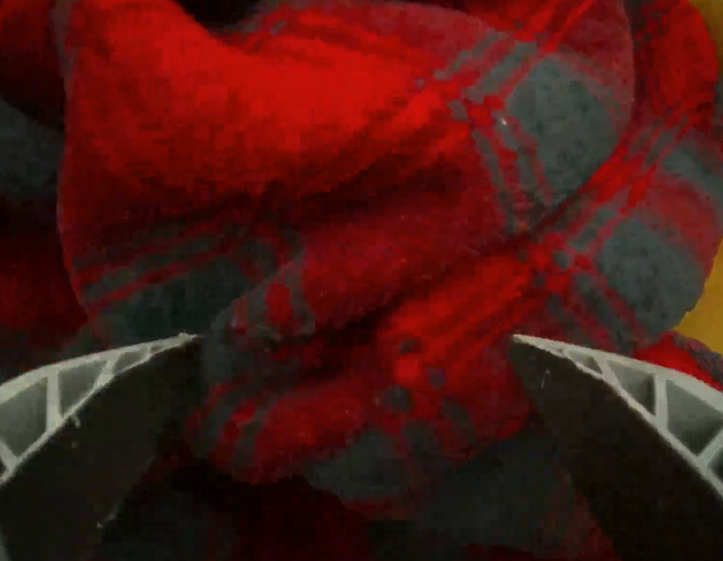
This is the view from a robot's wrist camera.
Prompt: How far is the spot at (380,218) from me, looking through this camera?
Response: Its depth is about 9.9 centimetres.

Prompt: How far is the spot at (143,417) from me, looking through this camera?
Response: Its depth is about 9.0 centimetres.

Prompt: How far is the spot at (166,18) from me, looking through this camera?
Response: Its depth is about 8.6 centimetres.

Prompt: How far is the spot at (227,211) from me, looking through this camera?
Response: Its depth is about 9.9 centimetres.

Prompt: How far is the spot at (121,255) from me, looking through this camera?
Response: Its depth is about 11.1 centimetres.

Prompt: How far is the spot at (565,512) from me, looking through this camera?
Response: Its depth is about 13.9 centimetres.

